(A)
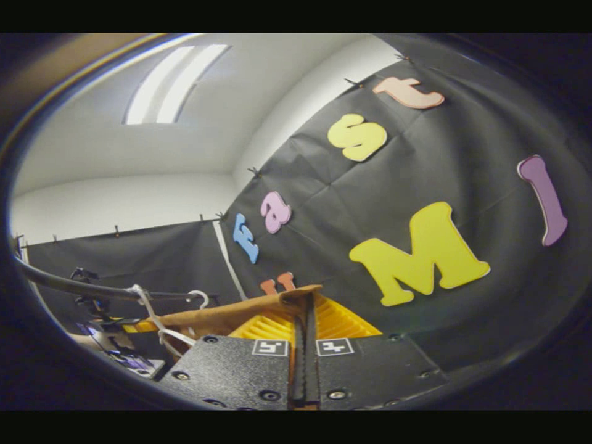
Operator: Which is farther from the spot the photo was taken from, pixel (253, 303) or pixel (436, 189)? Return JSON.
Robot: {"value": "pixel (436, 189)"}
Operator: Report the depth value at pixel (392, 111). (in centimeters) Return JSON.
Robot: {"value_cm": 42.3}
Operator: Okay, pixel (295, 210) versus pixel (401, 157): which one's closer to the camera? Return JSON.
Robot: {"value": "pixel (401, 157)"}
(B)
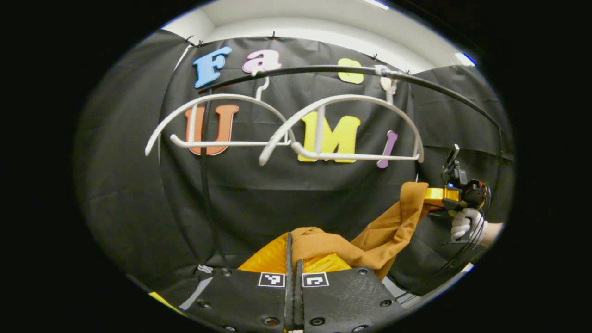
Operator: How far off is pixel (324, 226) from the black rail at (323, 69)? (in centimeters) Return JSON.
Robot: {"value_cm": 87.2}
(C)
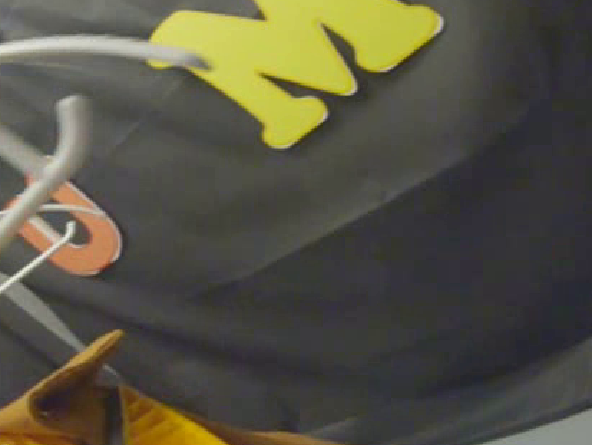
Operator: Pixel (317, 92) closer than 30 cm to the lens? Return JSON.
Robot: {"value": false}
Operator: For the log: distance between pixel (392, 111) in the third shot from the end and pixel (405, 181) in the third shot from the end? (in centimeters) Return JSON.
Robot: {"value_cm": 28.2}
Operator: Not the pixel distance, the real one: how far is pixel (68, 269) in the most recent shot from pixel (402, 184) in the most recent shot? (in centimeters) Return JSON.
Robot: {"value_cm": 81.9}
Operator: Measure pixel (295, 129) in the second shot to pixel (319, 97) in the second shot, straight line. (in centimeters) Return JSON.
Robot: {"value_cm": 22.7}
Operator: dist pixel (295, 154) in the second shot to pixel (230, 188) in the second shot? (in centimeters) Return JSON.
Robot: {"value_cm": 36.6}
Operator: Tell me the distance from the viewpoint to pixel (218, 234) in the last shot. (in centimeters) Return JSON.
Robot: {"value_cm": 82.2}
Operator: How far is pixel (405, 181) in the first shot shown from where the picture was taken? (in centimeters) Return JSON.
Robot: {"value_cm": 44.3}
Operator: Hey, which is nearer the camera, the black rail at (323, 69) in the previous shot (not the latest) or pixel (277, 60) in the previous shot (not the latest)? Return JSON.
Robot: {"value": "black rail at (323, 69) in the previous shot (not the latest)"}
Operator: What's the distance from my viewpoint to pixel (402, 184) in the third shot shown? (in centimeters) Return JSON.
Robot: {"value_cm": 69.6}
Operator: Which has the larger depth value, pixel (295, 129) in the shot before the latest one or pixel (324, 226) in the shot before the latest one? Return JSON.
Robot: {"value": "pixel (324, 226) in the shot before the latest one"}
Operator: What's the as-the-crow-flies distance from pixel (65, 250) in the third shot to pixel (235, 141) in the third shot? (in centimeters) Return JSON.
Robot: {"value_cm": 55.4}
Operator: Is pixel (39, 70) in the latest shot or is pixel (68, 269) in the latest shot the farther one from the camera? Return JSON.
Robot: {"value": "pixel (68, 269) in the latest shot"}
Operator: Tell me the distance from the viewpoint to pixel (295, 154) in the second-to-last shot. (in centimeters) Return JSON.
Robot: {"value_cm": 69.8}
